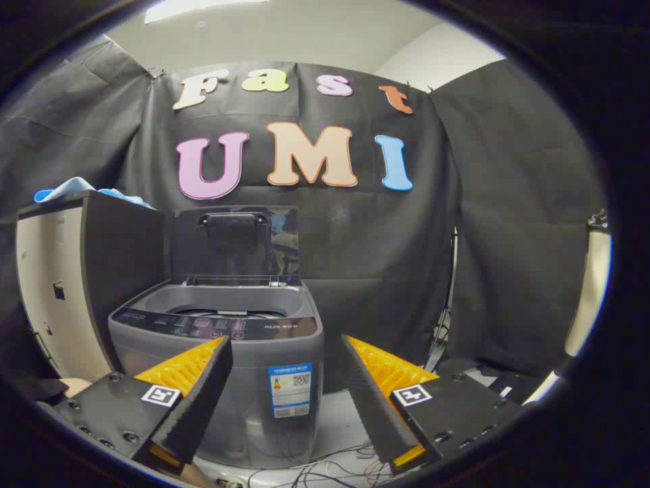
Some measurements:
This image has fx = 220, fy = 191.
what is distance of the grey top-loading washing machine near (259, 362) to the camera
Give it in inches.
Close to 10.0 inches.
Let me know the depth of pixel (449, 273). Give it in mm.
Approximately 972 millimetres.
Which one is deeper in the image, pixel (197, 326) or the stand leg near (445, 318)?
The stand leg near (445, 318) is further away.
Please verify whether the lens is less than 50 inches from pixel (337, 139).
yes
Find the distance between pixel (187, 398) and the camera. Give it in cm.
Looks like 5.5 centimetres.
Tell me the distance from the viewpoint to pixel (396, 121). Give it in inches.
Looks like 35.6 inches.
